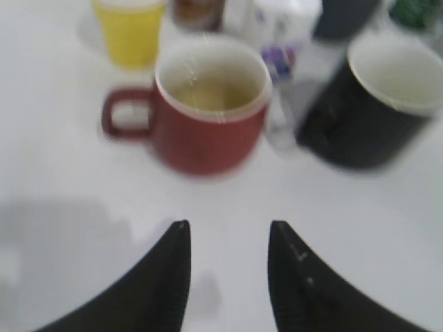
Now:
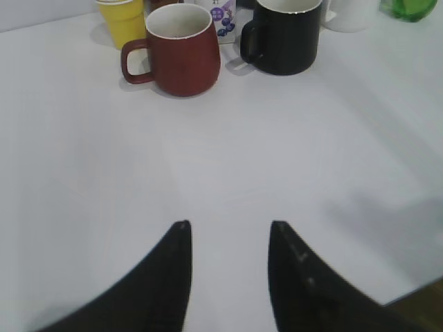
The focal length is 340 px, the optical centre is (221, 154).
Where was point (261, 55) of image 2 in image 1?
[325, 142]
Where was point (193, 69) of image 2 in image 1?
[218, 159]
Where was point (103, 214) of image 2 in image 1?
out of view
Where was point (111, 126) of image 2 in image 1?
[65, 214]
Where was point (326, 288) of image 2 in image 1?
on the gripper
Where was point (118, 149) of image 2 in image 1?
[63, 268]
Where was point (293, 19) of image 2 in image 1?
[403, 119]
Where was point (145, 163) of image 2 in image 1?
hidden
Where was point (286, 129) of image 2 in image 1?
hidden
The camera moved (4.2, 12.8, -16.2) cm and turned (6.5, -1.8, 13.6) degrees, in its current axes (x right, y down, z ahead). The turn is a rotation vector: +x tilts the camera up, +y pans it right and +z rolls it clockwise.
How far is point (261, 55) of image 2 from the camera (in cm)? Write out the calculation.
Same point in image 1: (325, 142)
Lens distortion: small
Corrected for the turn = (325, 142) rotated by (-6.5, 1.8, -13.6) degrees = (335, 155)
Parallax in y = 155 − 55 = 100 px
Pixels from centre = 155 − 154 = 1 px
Depth = (focal length × move down − pixels from centre × move ahead) ÷ parallax = (340 × 12.8 − 1 × (-16.2)) ÷ 100 = (4352 − (-16.2)) ÷ 100 = 4368.2 ÷ 100 = 43.7 cm
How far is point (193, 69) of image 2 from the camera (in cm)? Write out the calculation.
Same point in image 1: (218, 159)
Lens distortion: small
Corrected for the turn = (218, 159) rotated by (-6.5, 1.8, -13.6) degrees = (234, 197)
Parallax in y = 197 − 69 = 128 px
Pixels from centre = 197 − 154 = 43 px
Depth = (focal length × move down − pixels from centre × move ahead) ÷ parallax = (340 × 12.8 − 43 × (-16.2)) ÷ 128 = (4352 − (-696.6)) ÷ 128 = 5048.6 ÷ 128 = 39.4 cm
